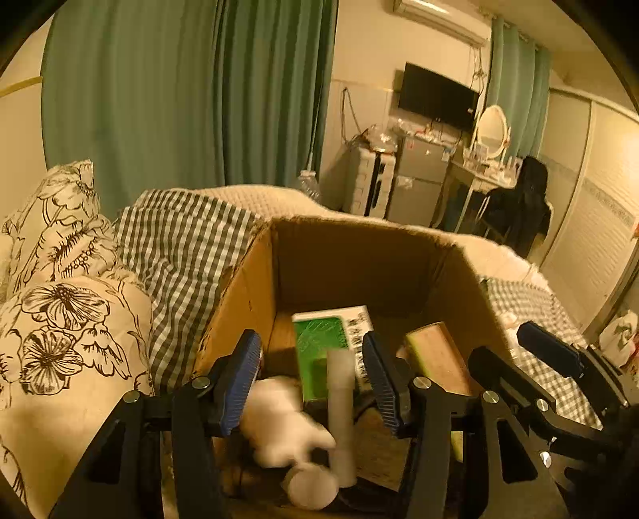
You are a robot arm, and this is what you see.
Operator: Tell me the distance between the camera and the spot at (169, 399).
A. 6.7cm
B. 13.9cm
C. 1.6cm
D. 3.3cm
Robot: A. 6.7cm
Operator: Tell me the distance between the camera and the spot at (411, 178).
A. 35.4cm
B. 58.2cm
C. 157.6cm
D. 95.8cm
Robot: C. 157.6cm
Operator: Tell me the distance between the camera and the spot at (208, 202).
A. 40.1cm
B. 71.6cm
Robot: A. 40.1cm
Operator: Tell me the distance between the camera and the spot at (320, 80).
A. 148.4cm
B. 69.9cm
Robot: A. 148.4cm
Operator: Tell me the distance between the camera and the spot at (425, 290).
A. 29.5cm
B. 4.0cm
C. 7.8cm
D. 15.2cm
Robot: A. 29.5cm
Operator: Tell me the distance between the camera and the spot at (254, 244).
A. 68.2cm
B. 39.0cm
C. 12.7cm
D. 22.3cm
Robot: D. 22.3cm
